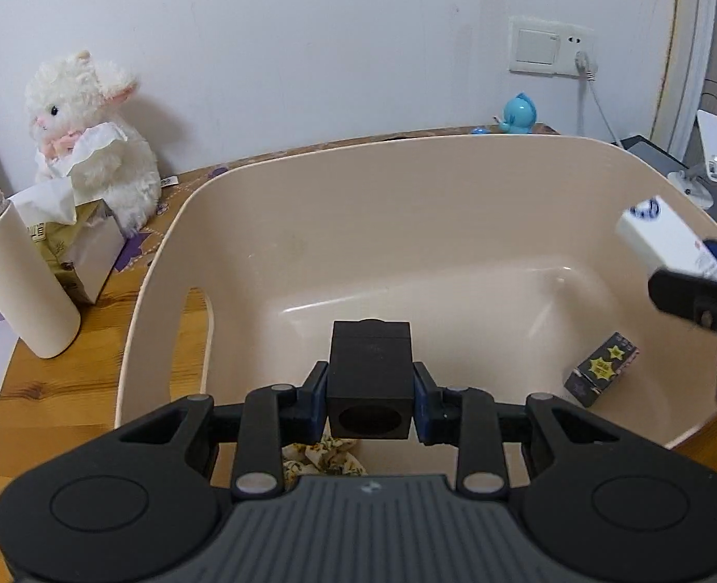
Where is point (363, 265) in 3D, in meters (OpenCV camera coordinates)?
(0.004, -0.019, 0.279)

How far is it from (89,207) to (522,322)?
1.371 feet

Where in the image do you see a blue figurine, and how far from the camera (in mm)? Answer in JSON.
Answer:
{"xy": [517, 112], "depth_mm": 446}

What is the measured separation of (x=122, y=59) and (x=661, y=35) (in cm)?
89.4

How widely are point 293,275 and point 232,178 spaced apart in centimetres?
8.6

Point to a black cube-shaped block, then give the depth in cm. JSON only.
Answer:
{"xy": [370, 370], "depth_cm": 13.6}

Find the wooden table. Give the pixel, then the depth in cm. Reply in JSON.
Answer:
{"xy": [59, 396], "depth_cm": 24.4}

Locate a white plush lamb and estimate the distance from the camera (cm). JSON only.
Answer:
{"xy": [90, 136], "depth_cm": 31.4}

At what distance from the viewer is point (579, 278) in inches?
11.15

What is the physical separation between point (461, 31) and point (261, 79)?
0.276m

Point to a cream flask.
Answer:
[17, 277]

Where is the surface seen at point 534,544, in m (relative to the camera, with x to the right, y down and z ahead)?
(0.026, 0.038, 0.044)

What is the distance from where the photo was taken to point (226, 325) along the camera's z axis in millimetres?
226

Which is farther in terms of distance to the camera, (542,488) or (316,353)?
(316,353)

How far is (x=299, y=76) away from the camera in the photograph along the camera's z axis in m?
0.437

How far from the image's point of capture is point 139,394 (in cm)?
12.0

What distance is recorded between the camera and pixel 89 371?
0.861 ft

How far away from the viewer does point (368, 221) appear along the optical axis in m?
0.256

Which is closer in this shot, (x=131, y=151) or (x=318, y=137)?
(x=131, y=151)

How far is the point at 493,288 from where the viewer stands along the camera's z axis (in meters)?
0.287

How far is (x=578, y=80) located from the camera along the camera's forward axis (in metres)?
0.497

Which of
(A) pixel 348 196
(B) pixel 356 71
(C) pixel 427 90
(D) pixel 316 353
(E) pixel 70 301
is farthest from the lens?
(C) pixel 427 90

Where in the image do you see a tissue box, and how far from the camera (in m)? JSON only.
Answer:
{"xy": [75, 246], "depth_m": 0.293}
